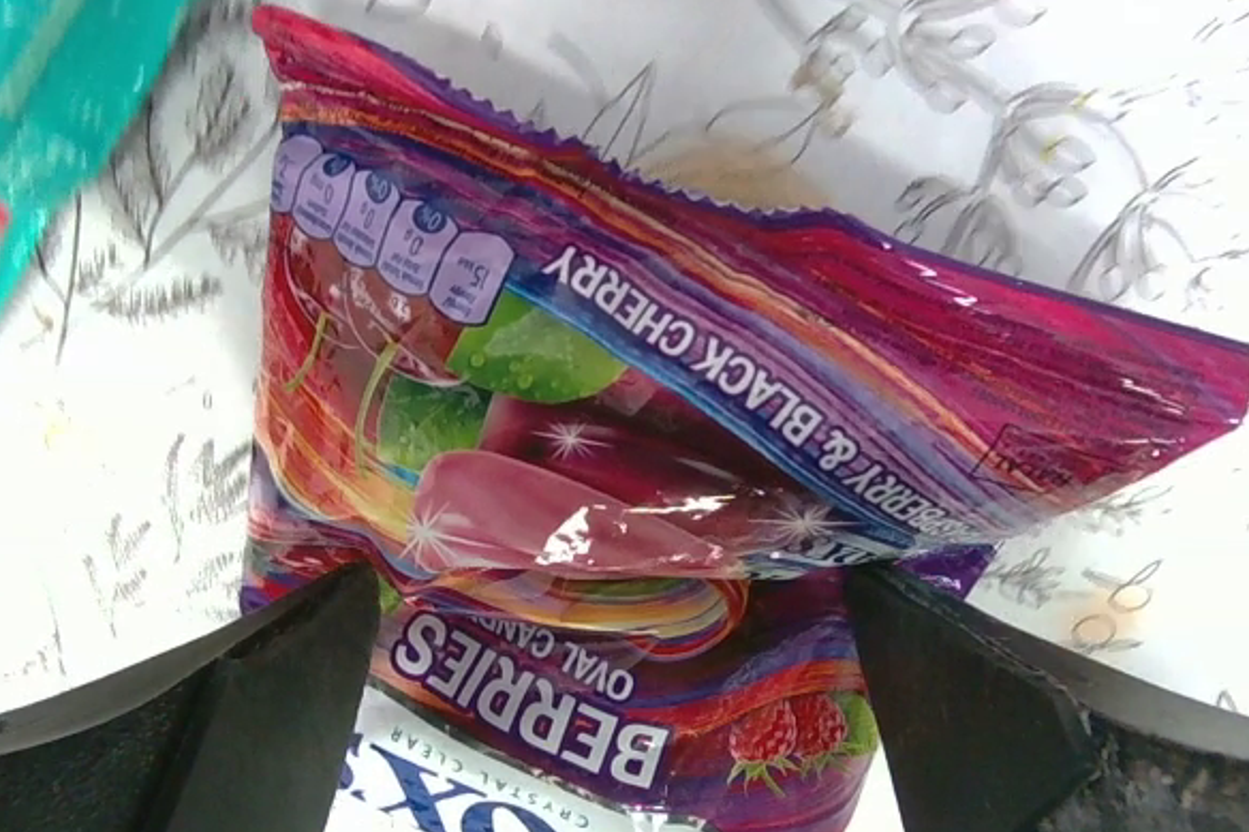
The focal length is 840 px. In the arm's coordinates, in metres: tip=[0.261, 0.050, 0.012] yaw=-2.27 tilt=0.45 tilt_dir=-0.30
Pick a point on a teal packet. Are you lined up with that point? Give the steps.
Teal packet: pixel (48, 45)
Where the gripper would land: (615, 582)
Gap right in the image ≈ -0.078 m
Gap up in the image ≈ 0.086 m
Image right, in the arm's axes = (cos(yaw), sin(yaw)) = (cos(-2.27), sin(-2.27)) = (-0.644, -0.765)
Image up, in the arm's axes = (-sin(yaw), cos(yaw)) = (0.765, -0.644)
Move = gap right * image right + gap up * image up = -0.078 * (-0.644, -0.765) + 0.086 * (0.765, -0.644) = (0.116, 0.004) m
Target = tip + move = (0.261, 0.050) + (0.116, 0.004) = (0.377, 0.054) m
Length of the move = sqrt(0.116^2 + 0.004^2) = 0.116 m
Lined up (within 0.02 m)? 0.116 >= 0.02, so no
